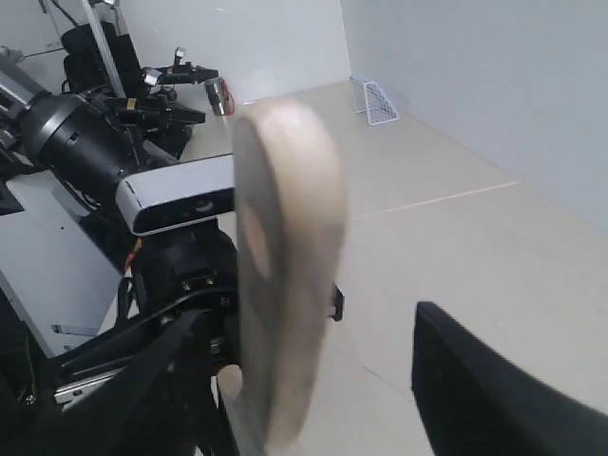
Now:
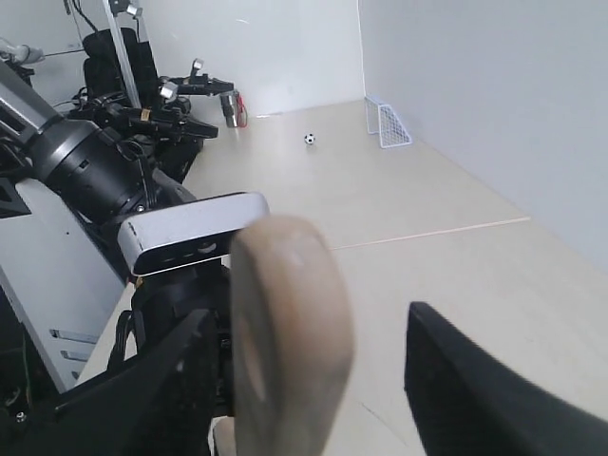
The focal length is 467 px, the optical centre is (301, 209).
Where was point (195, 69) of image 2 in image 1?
[178, 58]
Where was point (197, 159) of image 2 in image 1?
[186, 147]
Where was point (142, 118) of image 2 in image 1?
[129, 107]
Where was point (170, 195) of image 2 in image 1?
[162, 164]
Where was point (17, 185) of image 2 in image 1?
[8, 183]
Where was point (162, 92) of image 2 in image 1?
[147, 80]
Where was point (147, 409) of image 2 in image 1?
on the gripper
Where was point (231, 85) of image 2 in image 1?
[215, 72]
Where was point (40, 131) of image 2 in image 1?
[28, 106]
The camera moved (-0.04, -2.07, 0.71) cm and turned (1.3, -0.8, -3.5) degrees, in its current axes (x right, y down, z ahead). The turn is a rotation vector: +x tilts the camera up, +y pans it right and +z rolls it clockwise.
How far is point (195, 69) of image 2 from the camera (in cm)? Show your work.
Same point in image 1: (178, 58)
Lens distortion: small
With the camera's turn undone = (178, 58) rotated by (-1.3, 0.8, 3.5) degrees = (195, 63)
Parallax in y = 63 - 69 = -6 px, too small to triangulate
Depth by eye ~ 155.9 cm
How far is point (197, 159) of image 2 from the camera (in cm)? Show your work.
Same point in image 1: (186, 147)
Lens distortion: small
With the camera's turn undone = (186, 147) rotated by (-1.3, 0.8, 3.5) degrees = (197, 151)
Parallax in y = 151 - 159 = -8 px, too small to triangulate
Depth by eye ~ 138.6 cm
